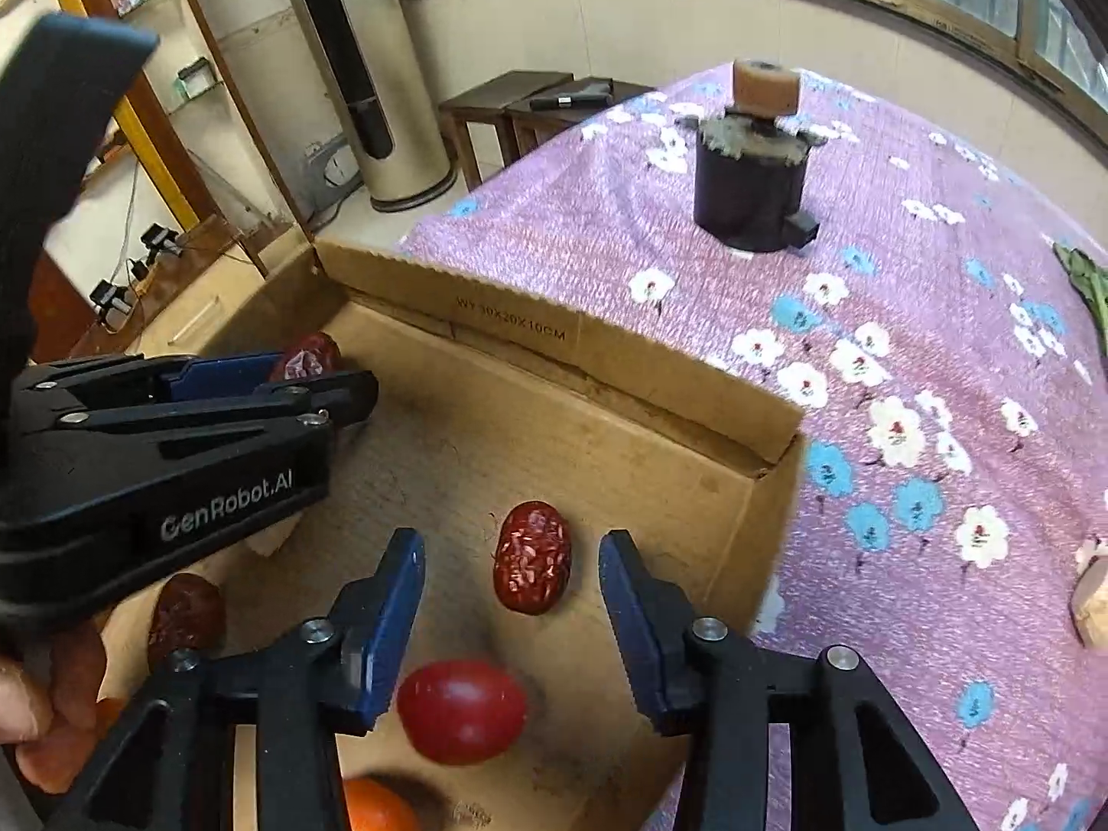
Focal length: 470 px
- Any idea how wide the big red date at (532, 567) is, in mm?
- 21 mm
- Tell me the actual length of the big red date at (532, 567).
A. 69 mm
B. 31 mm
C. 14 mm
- B. 31 mm
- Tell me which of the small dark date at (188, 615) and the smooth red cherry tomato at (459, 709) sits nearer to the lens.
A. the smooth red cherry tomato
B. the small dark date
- A. the smooth red cherry tomato
